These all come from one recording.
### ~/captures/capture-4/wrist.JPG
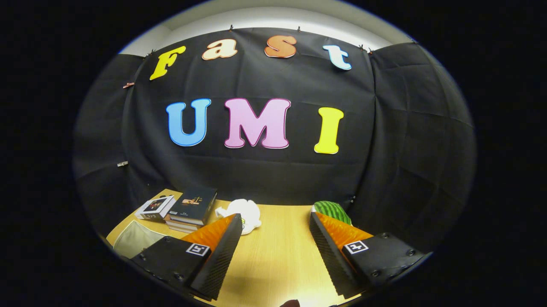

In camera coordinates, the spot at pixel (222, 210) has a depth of 19.9 inches.
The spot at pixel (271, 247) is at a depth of 16.6 inches.
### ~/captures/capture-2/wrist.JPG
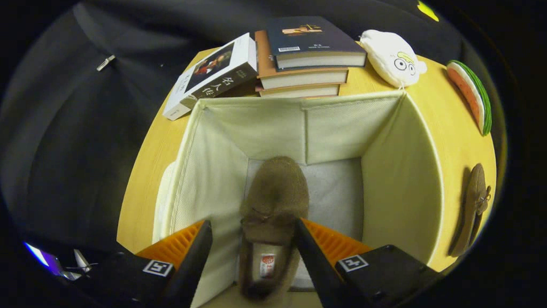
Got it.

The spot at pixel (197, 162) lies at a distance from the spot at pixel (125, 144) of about 28.8 inches.
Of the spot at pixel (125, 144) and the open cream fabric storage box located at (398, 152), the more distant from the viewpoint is the spot at pixel (125, 144).
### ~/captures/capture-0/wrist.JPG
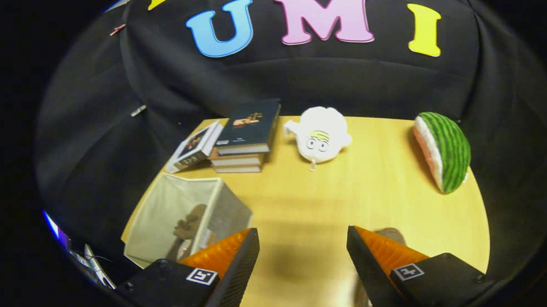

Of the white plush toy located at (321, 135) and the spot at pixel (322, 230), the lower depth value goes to the spot at pixel (322, 230).
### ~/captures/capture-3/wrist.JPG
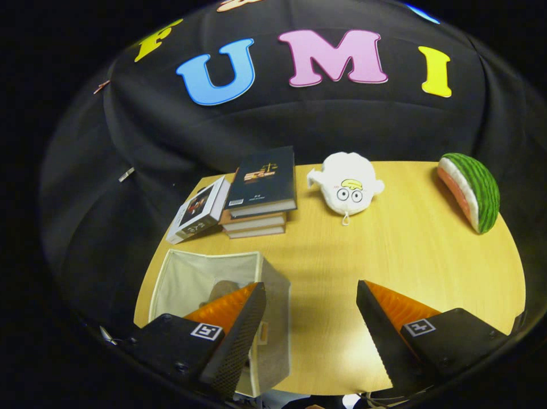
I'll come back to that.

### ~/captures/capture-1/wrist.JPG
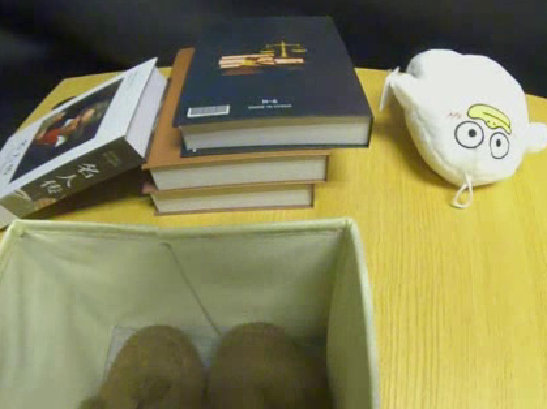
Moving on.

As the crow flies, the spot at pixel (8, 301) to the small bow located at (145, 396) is 4.3 inches.
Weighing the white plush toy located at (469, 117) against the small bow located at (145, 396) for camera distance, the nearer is the small bow.
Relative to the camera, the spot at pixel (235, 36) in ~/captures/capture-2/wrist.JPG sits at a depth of 20.2 inches.
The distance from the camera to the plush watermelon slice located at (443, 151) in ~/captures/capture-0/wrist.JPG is 11.5 inches.
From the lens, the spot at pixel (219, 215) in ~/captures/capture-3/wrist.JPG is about 18.2 inches away.
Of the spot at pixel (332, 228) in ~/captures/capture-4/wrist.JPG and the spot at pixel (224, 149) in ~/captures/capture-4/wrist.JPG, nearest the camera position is the spot at pixel (332, 228) in ~/captures/capture-4/wrist.JPG.
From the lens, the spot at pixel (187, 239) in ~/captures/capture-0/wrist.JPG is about 14.3 inches away.
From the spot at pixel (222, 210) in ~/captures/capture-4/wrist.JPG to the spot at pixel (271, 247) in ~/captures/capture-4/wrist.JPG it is 10.1 inches.
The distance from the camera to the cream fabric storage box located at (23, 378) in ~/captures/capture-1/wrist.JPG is 8.1 inches.
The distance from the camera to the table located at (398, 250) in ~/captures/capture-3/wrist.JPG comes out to 13.0 inches.
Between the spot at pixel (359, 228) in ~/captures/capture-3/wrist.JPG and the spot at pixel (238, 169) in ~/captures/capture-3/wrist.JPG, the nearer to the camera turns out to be the spot at pixel (359, 228) in ~/captures/capture-3/wrist.JPG.
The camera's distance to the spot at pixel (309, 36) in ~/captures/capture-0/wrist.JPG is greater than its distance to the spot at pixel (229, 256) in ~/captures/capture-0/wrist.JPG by 17.7 inches.
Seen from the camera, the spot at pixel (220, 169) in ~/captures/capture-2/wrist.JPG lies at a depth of 7.6 inches.
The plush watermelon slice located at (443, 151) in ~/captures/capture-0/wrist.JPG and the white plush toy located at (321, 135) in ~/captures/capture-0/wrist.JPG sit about 12.9 inches from each other.
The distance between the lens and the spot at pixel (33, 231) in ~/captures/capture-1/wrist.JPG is 8.7 inches.
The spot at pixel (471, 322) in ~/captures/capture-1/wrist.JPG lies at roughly 13.0 inches from the camera.
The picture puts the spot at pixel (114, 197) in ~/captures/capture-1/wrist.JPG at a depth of 18.0 inches.
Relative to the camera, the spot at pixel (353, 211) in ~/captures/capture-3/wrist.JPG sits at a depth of 16.3 inches.
